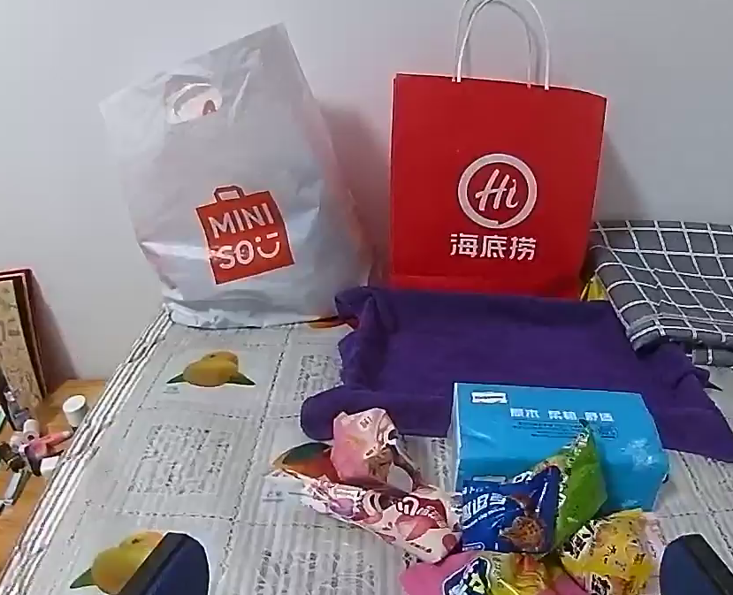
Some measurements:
What's the 3D distance pixel [416, 553] to pixel [638, 417]? No need to be exact. Don't use digits.
twenty centimetres
What's the 3D distance pixel [420, 242] to pixel [562, 20]? No need to be exact. Don't use digits.
thirty-three centimetres
What's the 3D distance pixel [667, 125] to pixel [494, 401]? No need to be exact. Don't use digits.
forty-nine centimetres
